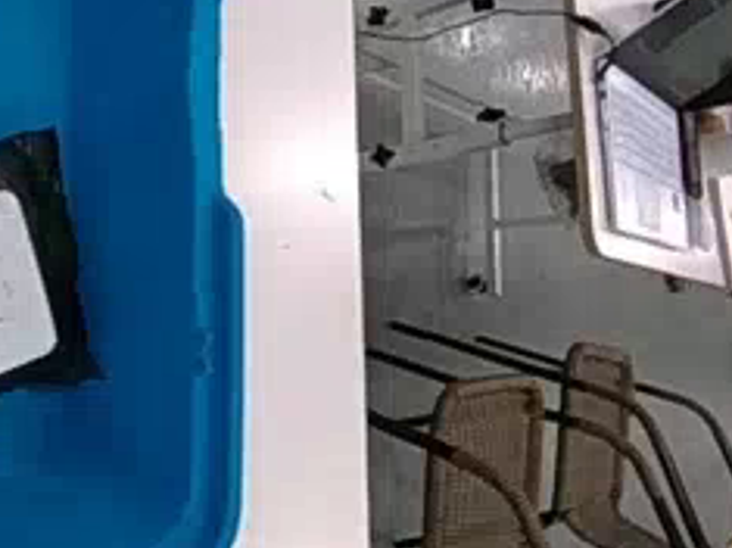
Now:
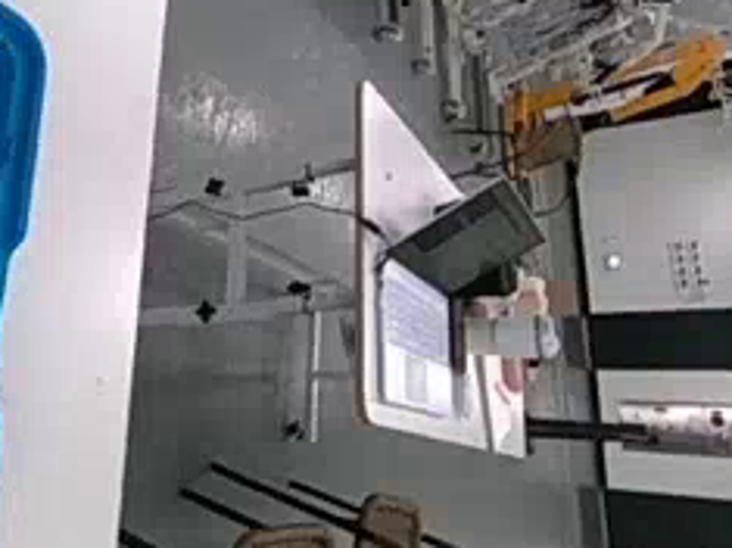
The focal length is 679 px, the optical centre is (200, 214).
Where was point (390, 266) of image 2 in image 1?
[613, 72]
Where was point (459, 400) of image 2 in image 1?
[694, 230]
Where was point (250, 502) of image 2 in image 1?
[441, 359]
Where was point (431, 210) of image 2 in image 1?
[650, 6]
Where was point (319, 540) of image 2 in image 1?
[526, 390]
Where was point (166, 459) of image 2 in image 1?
hidden
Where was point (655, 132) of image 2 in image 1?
out of view
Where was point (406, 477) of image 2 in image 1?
[597, 328]
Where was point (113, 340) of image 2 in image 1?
[333, 147]
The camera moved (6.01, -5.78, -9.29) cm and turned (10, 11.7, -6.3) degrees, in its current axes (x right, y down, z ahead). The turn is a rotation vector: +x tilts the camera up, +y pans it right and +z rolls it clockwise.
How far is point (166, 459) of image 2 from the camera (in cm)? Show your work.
In image 1: hidden, so can't triangulate
Depth ~ 171.7 cm
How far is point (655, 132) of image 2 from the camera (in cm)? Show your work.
In image 1: out of view, so can't triangulate
Depth ~ 871.8 cm
